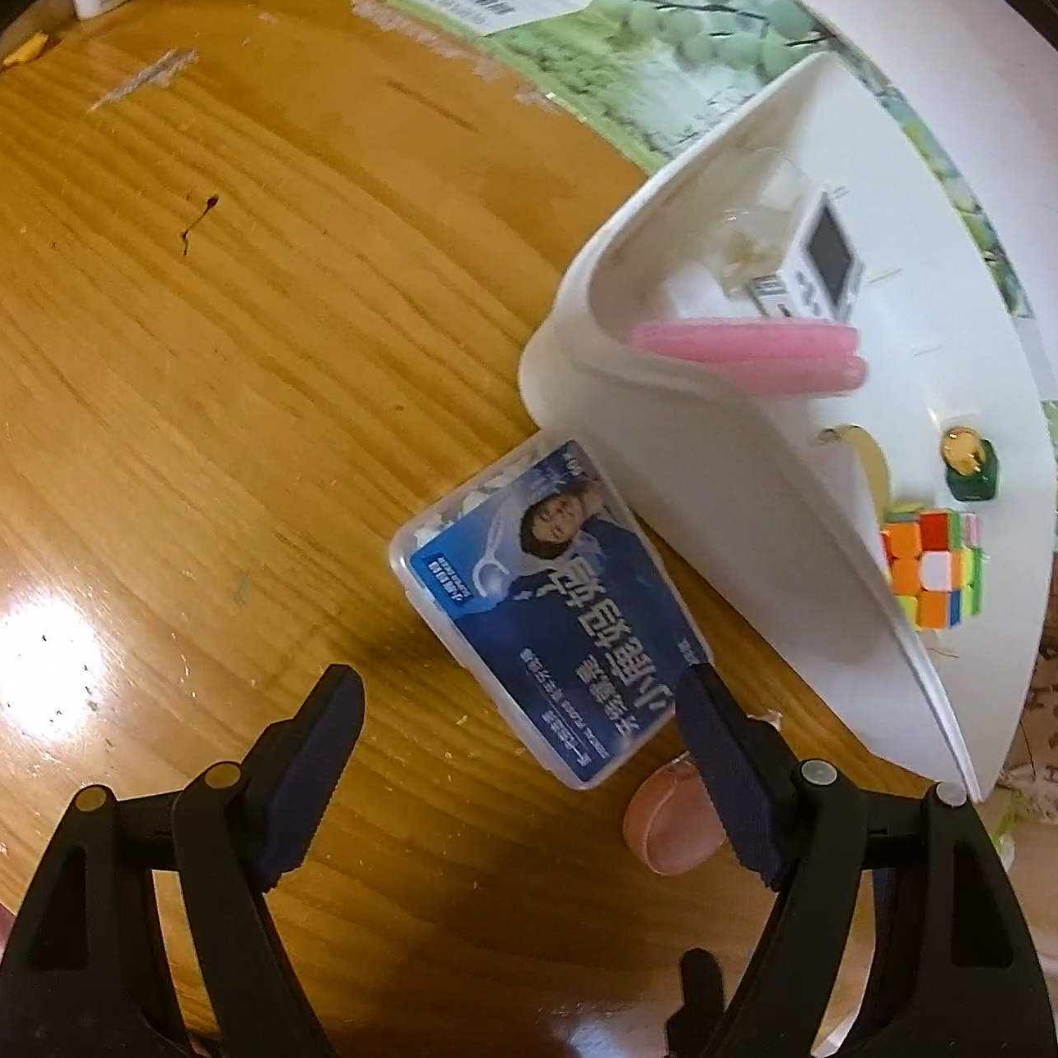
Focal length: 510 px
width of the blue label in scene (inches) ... 2
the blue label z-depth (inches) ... 5
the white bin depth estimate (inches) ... 4
